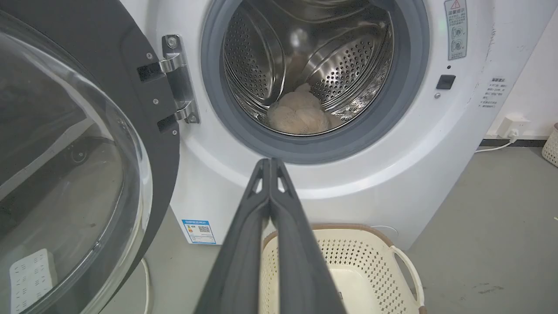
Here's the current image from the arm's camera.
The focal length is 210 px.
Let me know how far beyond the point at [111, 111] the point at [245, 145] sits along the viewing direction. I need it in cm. Approximately 23.1 cm.
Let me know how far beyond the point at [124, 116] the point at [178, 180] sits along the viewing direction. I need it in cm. Approximately 26.3 cm.
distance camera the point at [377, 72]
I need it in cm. Approximately 64.2 cm.
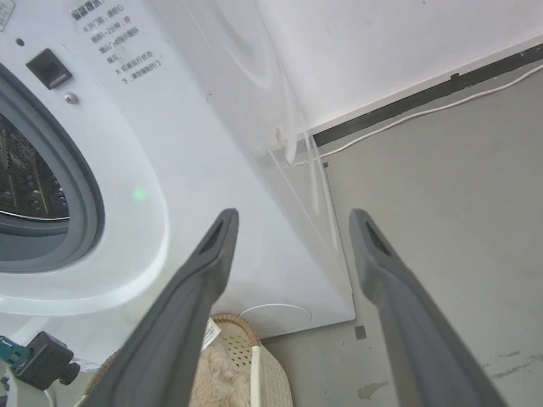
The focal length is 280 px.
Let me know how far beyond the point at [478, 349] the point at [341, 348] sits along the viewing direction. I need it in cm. Approximately 8.4 cm.
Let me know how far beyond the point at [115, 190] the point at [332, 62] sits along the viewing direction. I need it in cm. Approximately 38.4 cm.
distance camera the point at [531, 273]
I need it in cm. Approximately 37.5 cm.
